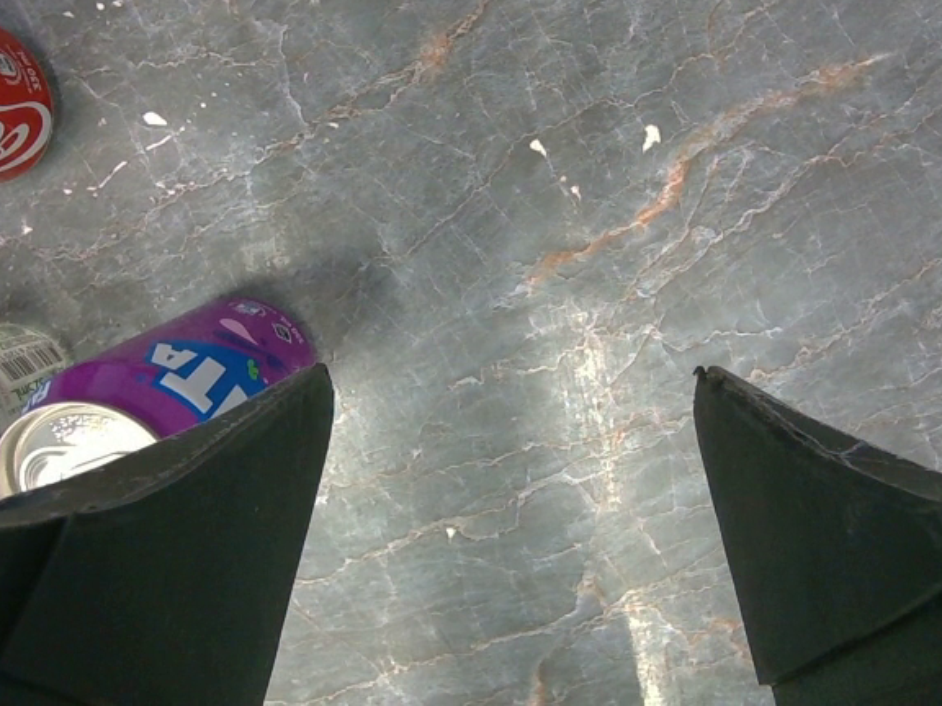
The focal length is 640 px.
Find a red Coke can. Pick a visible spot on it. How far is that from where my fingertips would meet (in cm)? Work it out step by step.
Where the fingertips would meet: at (510, 388), depth: about 14.9 cm
Red Coke can: at (22, 92), depth: about 24.0 cm
Ahead = object depth - fingertip depth = 24.0 - 14.9 = 9.1 cm
Right of the fingertips: about -18.6 cm
Down from the fingertips: about -10.2 cm
Distance = sqrt(ahead^2 + right^2 + down^2) = sqrt(9.1^2 + (-18.6)^2 + (-10.2)^2) = 23.1 cm
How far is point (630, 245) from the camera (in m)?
0.28
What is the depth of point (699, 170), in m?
0.27
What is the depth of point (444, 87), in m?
0.26
